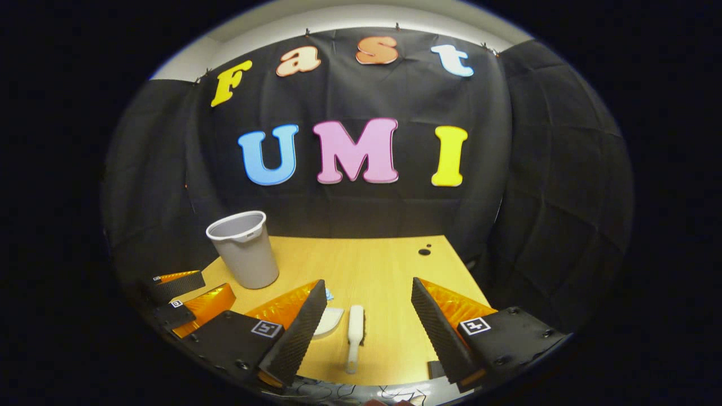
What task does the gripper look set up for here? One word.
Sweeping
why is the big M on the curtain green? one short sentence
The M isn't green, it's pinkish purple.
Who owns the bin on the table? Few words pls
Can't tell from the photo
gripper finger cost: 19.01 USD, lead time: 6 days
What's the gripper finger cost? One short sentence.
The gripper finger costs 19.01 USD.
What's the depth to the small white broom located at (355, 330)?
~32.9 centimeters
